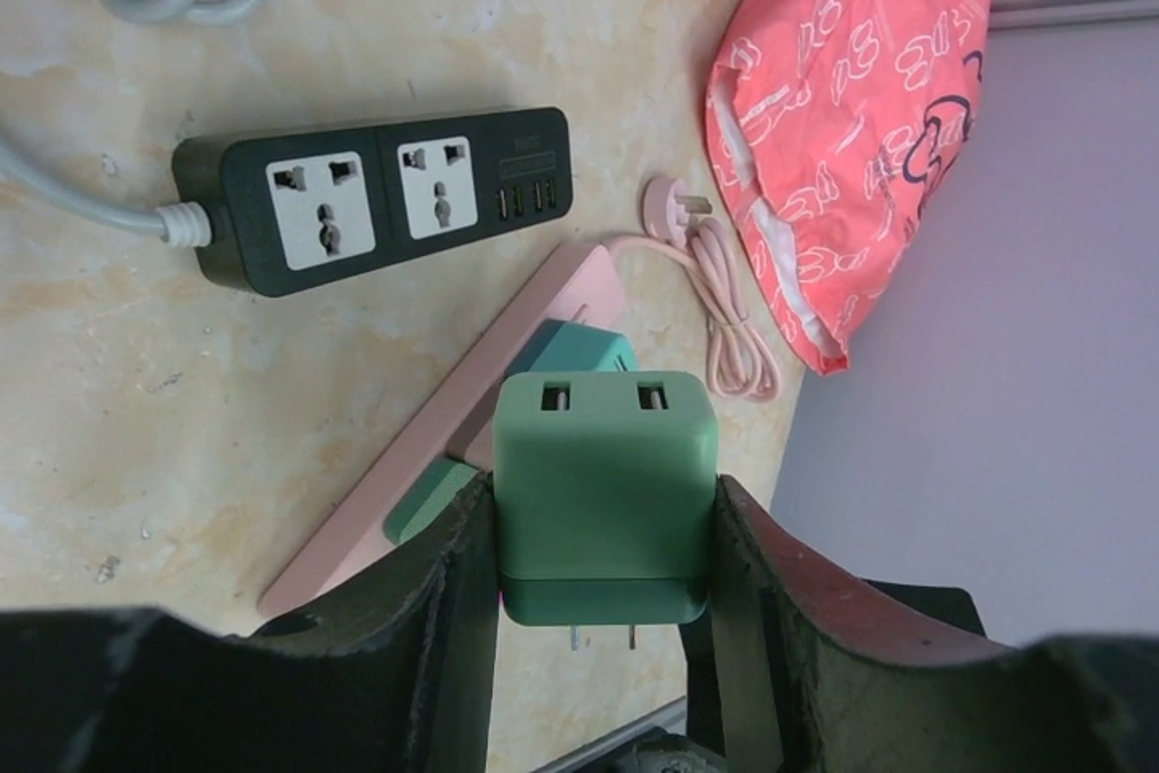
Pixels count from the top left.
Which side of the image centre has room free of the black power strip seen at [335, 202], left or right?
Right
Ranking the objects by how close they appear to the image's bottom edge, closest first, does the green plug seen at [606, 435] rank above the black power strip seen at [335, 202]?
Yes
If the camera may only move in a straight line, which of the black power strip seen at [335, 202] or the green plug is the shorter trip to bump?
The green plug
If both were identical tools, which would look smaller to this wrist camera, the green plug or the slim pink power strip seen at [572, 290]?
The slim pink power strip
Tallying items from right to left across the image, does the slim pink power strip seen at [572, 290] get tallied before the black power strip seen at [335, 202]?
Yes
